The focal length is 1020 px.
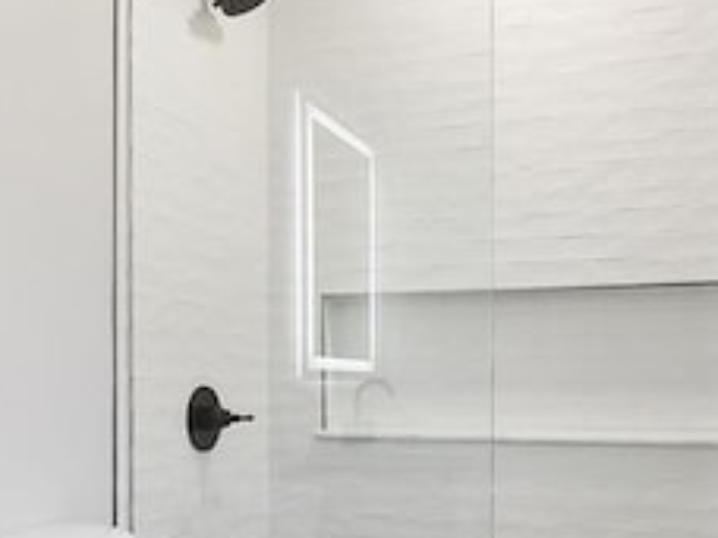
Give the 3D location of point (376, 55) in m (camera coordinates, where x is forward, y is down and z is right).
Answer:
(2.26, -0.45, 0.04)

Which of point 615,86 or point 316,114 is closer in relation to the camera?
point 316,114

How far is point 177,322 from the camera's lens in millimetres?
2258

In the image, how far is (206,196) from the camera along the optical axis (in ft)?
7.58

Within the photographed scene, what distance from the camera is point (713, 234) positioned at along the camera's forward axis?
264 centimetres

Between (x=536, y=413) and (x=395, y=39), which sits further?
(x=536, y=413)

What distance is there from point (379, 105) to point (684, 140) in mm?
912

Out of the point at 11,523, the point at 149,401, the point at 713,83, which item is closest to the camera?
the point at 11,523

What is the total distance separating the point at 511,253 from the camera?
110 inches

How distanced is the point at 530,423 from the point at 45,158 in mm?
1453

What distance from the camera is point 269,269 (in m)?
2.24

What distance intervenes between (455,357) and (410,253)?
0.79 ft

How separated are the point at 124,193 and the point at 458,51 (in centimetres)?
78

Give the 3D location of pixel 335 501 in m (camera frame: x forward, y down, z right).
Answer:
(2.17, 0.51, -0.05)

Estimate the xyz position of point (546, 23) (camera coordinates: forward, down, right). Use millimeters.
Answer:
(2831, -648, 503)

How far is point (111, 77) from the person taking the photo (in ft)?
7.45

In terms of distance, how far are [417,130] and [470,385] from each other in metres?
0.55

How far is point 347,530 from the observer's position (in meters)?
2.15

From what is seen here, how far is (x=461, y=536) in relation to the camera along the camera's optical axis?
2101 millimetres

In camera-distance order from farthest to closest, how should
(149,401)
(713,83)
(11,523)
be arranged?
(713,83), (149,401), (11,523)

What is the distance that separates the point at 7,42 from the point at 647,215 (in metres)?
1.61

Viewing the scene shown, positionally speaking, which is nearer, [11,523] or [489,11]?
[11,523]

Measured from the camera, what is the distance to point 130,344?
221 centimetres
